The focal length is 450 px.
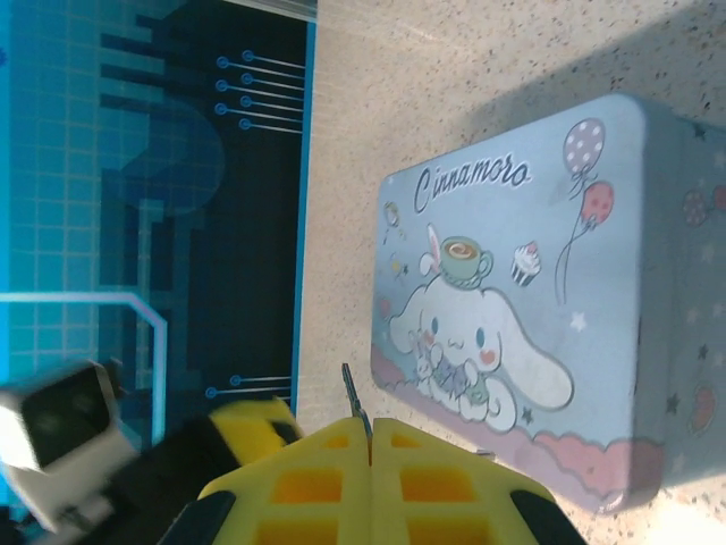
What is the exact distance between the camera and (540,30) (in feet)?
0.845

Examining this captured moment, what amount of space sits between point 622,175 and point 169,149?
2.278 ft

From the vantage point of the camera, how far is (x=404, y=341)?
243mm

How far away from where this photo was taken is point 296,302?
782mm

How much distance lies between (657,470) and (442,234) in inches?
4.82

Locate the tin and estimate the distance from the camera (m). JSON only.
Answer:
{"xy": [533, 285], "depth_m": 0.158}

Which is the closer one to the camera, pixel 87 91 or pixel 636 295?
pixel 636 295

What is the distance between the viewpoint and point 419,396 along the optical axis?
0.747 ft

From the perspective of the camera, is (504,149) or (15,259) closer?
(504,149)

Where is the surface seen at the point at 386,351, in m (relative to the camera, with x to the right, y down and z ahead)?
(0.013, 0.044, 0.263)

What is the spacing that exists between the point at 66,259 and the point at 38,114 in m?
0.205

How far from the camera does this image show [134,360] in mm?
690

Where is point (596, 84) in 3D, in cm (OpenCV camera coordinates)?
(11.7, -9.7, 22.3)

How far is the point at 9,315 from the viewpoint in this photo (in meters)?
0.618

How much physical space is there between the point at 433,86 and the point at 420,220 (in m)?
0.187

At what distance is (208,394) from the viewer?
740mm

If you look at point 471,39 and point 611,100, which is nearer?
point 611,100

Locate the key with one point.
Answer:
(354, 397)

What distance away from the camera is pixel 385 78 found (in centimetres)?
45.0
